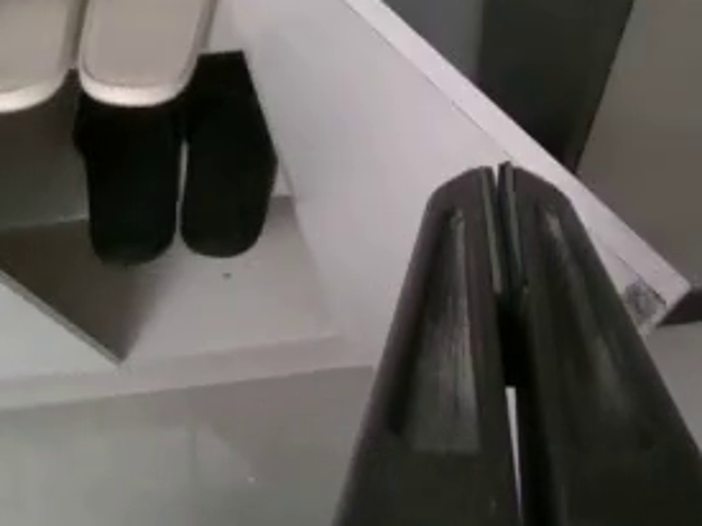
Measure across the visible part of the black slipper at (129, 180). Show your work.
Actual size ≈ 8.2 cm
Opposite edges: (88, 180), (177, 180)
Apparent size = 177 - 88 = 89 px
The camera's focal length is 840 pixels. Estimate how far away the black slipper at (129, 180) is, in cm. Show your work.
Depth = focal length · actual size / apparent size = 840 · 8.2 / 89 = 77.4 cm
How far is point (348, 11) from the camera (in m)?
0.335
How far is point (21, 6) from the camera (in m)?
0.583
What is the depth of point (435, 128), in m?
0.342
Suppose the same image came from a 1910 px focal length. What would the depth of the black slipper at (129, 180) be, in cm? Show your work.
Depth = focal length · actual size / apparent size = 1910 · 8.2 / 89 = 176.0 cm
